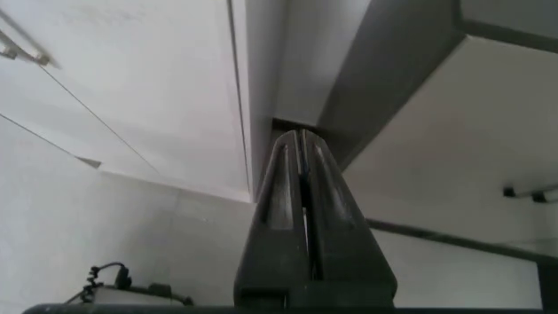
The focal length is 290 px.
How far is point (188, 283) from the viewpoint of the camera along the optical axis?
0.886 meters

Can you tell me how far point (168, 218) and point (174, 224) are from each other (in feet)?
0.086

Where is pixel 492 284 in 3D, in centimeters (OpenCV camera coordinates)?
(77.7, 46.4, 104.3)

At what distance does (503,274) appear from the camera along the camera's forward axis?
1.059m

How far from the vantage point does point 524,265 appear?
1077 mm

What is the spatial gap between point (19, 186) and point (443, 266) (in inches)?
57.32

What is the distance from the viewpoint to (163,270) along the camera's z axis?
88.9 cm

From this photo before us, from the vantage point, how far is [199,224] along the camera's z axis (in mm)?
920

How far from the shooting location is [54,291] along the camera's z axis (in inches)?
33.61

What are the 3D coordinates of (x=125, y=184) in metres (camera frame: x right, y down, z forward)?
(-0.496, 0.090, 0.923)

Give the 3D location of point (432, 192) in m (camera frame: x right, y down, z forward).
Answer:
(0.299, 0.070, 0.563)

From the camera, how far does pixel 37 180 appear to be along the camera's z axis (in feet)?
3.001

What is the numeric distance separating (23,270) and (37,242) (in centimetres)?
8.6

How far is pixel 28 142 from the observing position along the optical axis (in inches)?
37.29

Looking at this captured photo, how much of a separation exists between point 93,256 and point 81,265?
0.138 ft

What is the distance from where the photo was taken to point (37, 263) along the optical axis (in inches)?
34.02

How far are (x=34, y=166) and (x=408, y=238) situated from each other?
1.301 meters

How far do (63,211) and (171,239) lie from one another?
1.155 ft
